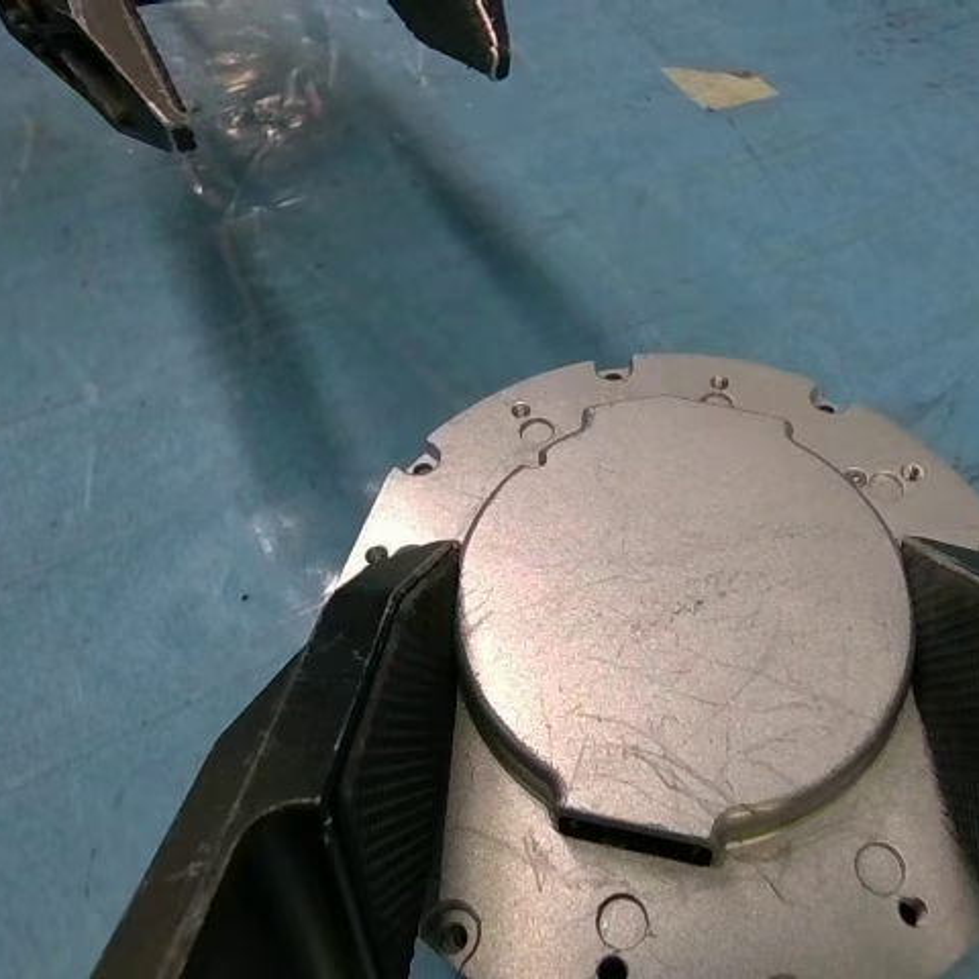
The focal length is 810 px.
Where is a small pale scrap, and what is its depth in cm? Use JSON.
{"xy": [714, 90], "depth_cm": 23.9}
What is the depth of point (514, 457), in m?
0.11
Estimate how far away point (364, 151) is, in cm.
22.5
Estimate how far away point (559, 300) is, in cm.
19.0
